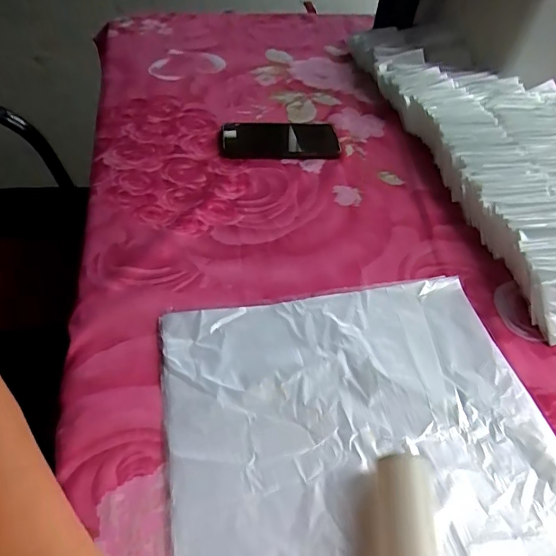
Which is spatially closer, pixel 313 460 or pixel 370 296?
pixel 313 460

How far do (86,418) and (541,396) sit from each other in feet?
1.27

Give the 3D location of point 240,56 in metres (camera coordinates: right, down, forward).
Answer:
(-0.058, -0.342, 0.694)

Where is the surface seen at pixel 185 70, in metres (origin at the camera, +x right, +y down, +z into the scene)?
(-0.147, -0.329, 0.711)

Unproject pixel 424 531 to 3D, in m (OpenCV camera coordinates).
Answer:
(0.097, 0.167, 0.295)

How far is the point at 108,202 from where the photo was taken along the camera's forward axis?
1.758ft

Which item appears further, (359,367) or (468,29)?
(468,29)

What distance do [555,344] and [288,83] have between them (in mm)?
535

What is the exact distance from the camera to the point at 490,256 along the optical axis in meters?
0.51

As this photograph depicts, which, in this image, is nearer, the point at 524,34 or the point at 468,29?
the point at 524,34

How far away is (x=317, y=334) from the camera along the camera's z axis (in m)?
0.42

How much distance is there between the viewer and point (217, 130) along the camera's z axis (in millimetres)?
624

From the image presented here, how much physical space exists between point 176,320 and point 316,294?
0.466 feet

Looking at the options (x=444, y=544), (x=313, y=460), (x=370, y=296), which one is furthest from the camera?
(x=370, y=296)

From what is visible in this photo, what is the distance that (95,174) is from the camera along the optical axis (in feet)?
1.88

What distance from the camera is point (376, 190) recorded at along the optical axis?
577 mm

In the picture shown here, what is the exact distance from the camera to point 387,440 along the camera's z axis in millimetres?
359

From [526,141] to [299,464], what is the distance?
495 millimetres

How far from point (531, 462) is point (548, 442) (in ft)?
0.07

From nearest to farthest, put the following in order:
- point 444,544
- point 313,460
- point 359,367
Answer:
1. point 444,544
2. point 313,460
3. point 359,367

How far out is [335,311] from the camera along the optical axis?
17.20 inches

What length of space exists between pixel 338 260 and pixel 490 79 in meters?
0.42

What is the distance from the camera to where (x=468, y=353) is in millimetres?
413
